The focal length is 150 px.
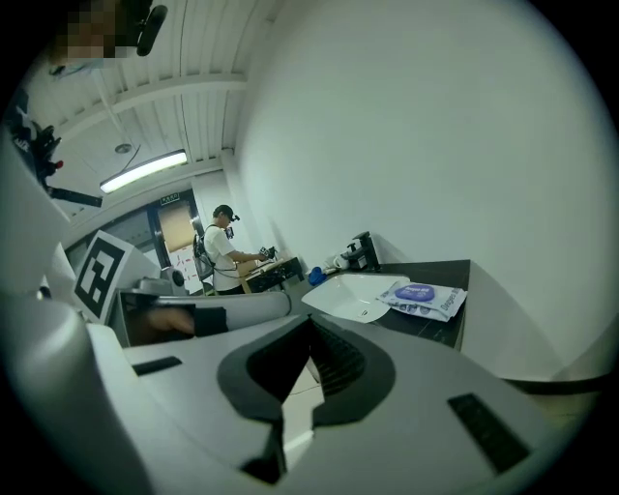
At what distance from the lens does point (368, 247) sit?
2.033 feet

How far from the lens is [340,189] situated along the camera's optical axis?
2.289 feet

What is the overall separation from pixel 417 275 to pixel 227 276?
143.2 centimetres

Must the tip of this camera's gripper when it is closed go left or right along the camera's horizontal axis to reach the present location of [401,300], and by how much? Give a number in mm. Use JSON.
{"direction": "right", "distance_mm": 238}

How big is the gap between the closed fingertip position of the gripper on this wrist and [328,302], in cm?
62.8

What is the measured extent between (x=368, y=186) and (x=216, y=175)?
2.50m

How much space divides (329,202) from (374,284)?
488 mm

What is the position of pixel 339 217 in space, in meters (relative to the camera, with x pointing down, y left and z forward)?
(-0.143, -0.153, 0.773)

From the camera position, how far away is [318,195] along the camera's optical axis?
2.758 ft

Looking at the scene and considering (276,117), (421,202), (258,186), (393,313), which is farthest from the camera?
(258,186)

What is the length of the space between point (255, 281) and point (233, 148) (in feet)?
6.98

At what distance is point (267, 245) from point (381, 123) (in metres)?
1.83

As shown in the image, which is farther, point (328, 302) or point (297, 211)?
point (297, 211)

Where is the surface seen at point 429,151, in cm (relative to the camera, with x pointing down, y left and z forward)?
(-29.3, -37.5, 34.1)

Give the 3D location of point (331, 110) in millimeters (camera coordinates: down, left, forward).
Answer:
(-625, -92, 543)

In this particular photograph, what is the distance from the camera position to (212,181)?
2.02 meters

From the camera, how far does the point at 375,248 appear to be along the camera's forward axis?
667 mm

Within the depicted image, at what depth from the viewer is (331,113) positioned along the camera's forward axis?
1.806 ft

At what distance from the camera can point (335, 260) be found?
81.5cm

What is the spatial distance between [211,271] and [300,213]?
0.99 m

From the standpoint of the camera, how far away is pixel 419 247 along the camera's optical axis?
0.49m

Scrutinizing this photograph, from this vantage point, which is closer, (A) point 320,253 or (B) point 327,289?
(B) point 327,289

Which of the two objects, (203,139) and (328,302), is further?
(203,139)

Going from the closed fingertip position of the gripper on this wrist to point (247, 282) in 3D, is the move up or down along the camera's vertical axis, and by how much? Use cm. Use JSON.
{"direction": "down", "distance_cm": 25.1}

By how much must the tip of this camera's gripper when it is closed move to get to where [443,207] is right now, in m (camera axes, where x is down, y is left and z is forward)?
(-0.172, -0.442, 0.272)

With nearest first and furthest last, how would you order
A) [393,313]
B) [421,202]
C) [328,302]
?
1. [393,313]
2. [421,202]
3. [328,302]

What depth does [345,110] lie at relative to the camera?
19.38 inches
